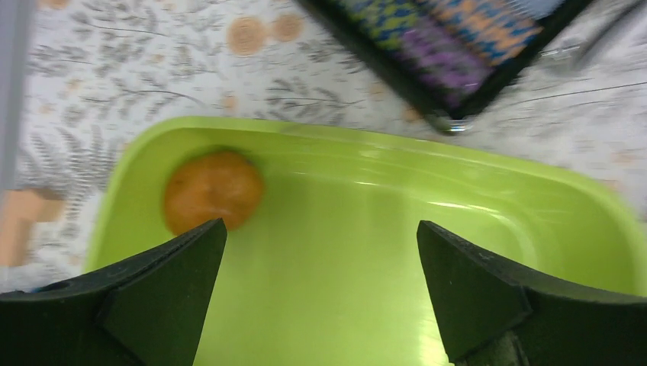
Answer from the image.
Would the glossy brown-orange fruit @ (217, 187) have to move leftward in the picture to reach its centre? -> no
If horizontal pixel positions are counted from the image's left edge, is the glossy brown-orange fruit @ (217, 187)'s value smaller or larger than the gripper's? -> smaller
